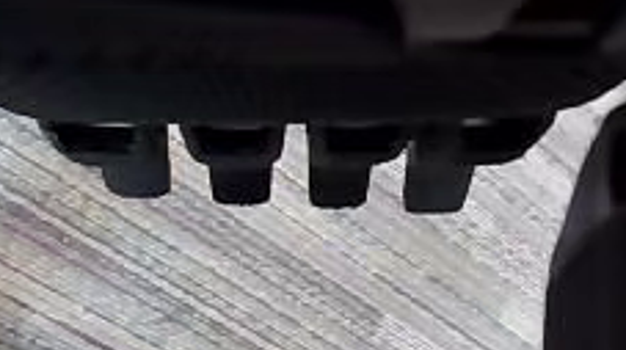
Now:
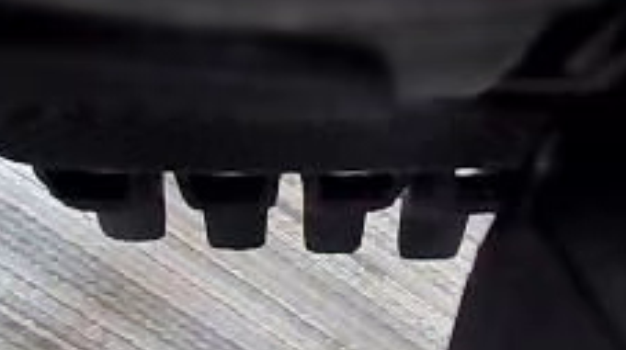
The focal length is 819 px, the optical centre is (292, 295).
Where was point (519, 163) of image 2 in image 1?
on the gripper
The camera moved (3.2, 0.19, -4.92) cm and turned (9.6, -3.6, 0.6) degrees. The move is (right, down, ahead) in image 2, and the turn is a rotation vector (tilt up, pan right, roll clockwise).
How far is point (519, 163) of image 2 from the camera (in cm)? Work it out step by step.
In image 1: it moves with the camera, so can't triangulate
Estimated depth ~ 7.0 cm
